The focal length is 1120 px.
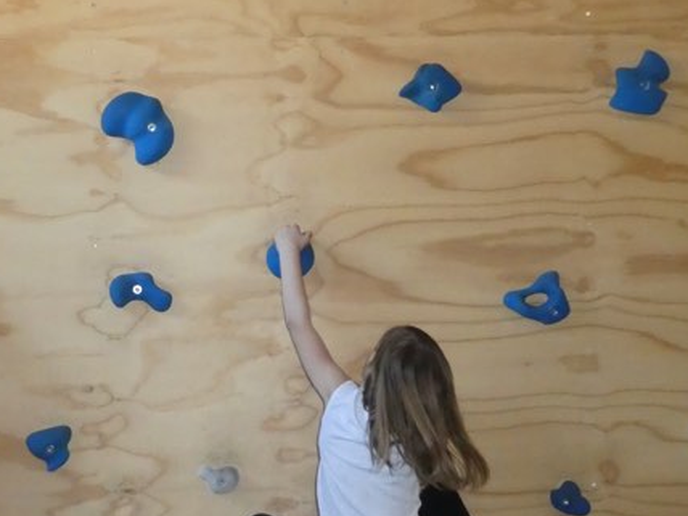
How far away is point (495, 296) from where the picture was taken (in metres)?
2.48

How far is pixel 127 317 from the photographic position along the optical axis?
233 centimetres

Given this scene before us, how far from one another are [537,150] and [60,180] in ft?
3.38

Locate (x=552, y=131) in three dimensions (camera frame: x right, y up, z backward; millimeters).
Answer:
(445, 276, -2502)

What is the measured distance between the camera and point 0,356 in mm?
2294

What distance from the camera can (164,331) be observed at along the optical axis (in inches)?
92.4

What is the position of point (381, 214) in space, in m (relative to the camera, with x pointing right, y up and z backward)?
(0.08, 0.09, -2.43)

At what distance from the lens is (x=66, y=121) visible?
232cm

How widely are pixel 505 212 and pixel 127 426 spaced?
932 millimetres

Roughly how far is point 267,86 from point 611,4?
780 mm

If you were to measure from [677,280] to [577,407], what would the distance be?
1.17ft

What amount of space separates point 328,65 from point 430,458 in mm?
880

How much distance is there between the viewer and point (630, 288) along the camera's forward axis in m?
2.53

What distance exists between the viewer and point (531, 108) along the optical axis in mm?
2492

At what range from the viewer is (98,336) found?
2.33 m

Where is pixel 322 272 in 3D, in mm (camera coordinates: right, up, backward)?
(-49, -31, -2398)

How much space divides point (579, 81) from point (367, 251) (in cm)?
60

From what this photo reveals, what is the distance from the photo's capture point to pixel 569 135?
251cm
